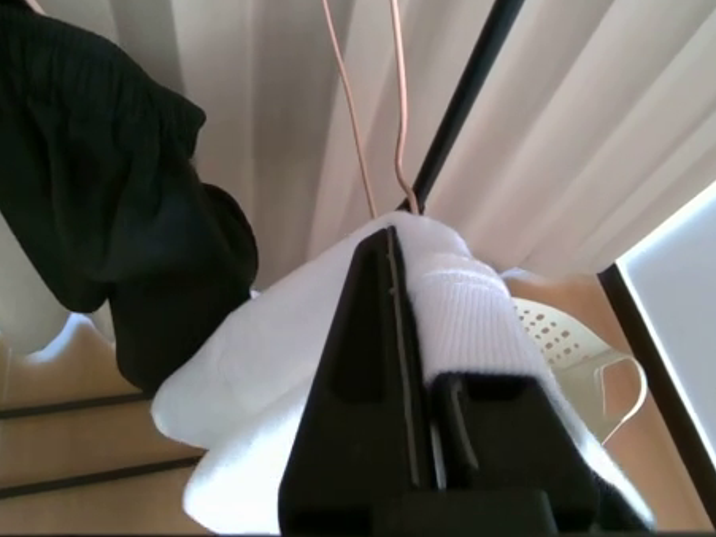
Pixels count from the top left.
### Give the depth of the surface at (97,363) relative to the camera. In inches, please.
Roughly 49.8 inches from the viewpoint.

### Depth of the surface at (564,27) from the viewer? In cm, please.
Its depth is about 77.6 centimeters.

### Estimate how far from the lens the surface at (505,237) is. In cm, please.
Roughly 134.8 centimeters from the viewpoint.

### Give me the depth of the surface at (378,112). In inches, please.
Somewhere near 36.3 inches.

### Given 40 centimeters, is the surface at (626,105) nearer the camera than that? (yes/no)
no

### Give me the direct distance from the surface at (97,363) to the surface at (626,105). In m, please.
roughly 1.288 meters

